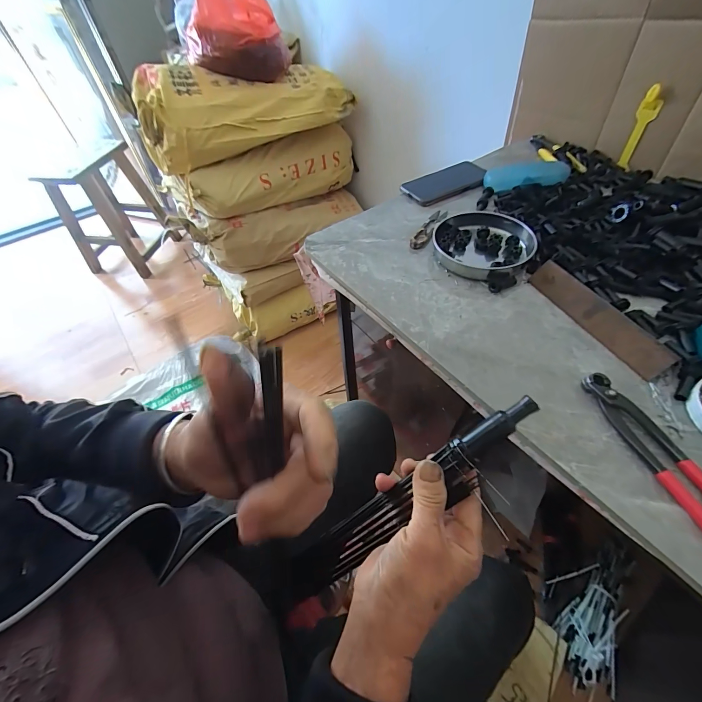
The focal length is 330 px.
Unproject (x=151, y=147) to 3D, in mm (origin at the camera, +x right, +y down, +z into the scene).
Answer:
(-600, -613, 1001)

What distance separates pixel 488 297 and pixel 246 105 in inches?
38.00

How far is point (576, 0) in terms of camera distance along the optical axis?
605 mm

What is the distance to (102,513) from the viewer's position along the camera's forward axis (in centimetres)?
20.9

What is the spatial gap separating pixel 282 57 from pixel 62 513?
1.301m

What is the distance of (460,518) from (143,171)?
2.433 meters

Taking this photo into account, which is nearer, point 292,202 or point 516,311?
point 516,311

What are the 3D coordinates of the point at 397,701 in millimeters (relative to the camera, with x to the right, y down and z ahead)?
(27, 205, 195)

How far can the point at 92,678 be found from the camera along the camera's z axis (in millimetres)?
167

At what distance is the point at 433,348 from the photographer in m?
0.401

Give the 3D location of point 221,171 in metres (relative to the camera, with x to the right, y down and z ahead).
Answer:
(-0.404, -0.557, 1.036)

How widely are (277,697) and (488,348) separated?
0.385 metres

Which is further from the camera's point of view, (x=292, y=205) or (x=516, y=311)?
(x=292, y=205)

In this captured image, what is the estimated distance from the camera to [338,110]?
3.541 feet

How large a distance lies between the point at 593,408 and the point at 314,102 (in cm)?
114.3

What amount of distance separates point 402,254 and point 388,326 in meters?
0.149

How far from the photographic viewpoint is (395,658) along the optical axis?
0.669 feet

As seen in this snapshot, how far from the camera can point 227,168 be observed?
1043mm

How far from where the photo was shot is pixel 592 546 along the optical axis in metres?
0.895

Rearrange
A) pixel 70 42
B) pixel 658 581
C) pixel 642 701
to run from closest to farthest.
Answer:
pixel 642 701 → pixel 658 581 → pixel 70 42

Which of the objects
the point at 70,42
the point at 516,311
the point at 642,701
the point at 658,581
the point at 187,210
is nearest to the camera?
the point at 516,311

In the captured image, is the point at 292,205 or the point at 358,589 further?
the point at 292,205

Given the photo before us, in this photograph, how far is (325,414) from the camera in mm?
166
